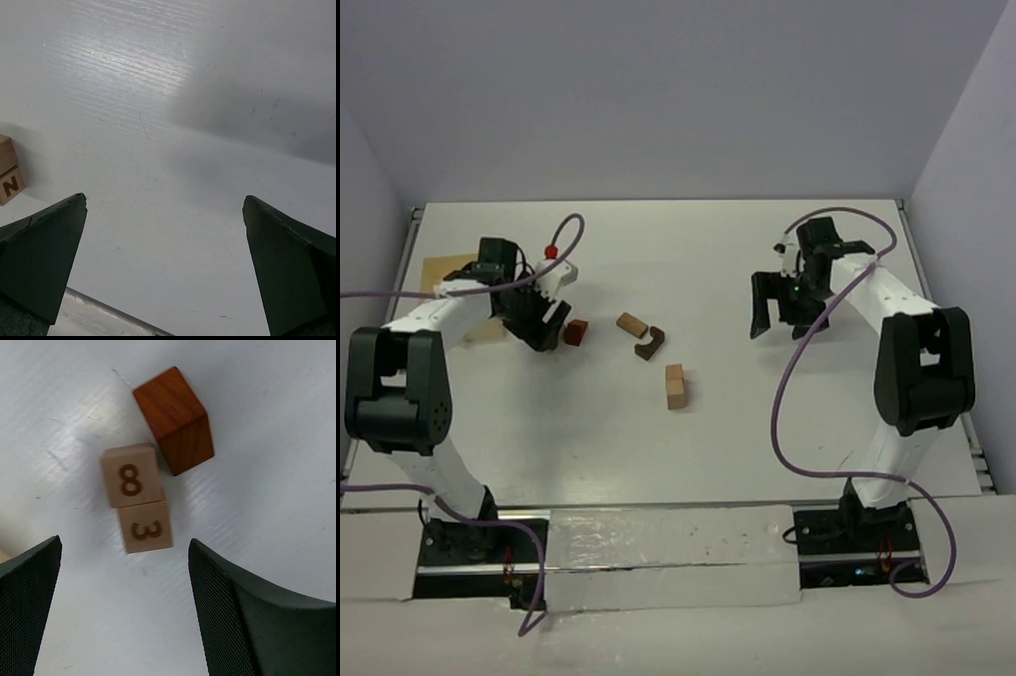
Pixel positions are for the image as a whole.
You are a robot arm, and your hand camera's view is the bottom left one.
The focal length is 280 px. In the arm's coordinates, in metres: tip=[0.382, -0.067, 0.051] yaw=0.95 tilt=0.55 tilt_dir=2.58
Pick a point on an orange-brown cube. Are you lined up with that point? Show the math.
Orange-brown cube: at (173, 419)
Where the gripper would land: (124, 533)
Offset right in the image ≈ 0.026 m
Offset up in the image ≈ 0.064 m
Image right, in the arm's axes = (cos(yaw), sin(yaw)) = (cos(0.95), sin(0.95)) = (0.582, 0.813)
Image up, in the arm's axes = (-sin(yaw), cos(yaw)) = (-0.813, 0.582)
Move = offset right × image right + offset up × image up = 0.026 × (0.582, 0.813) + 0.064 × (-0.813, 0.582) = (-0.037, 0.058) m
New position = tip + move = (0.382, -0.067) + (-0.037, 0.058) = (0.345, -0.009) m
Length of the move = √((-0.037)² + 0.058²) = 0.069 m
Lined up (within 0.02 m)? 0.069 ≥ 0.02, so no
